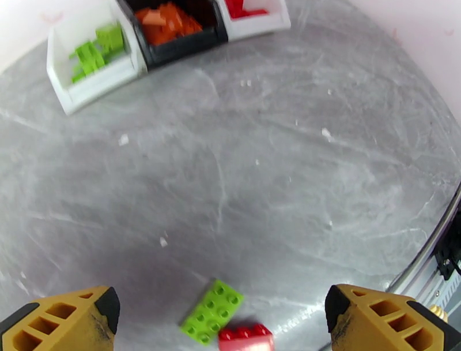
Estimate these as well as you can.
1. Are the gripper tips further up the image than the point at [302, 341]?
Yes.
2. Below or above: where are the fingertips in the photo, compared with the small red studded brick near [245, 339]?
Above.
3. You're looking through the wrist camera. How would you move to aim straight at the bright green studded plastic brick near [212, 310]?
Left 1.3 centimeters, then down 11.2 centimeters.
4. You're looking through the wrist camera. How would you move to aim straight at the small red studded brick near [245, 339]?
Right 1.7 centimeters, then down 11.6 centimeters.
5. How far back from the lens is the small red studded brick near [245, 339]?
Approx. 17.6 centimeters.
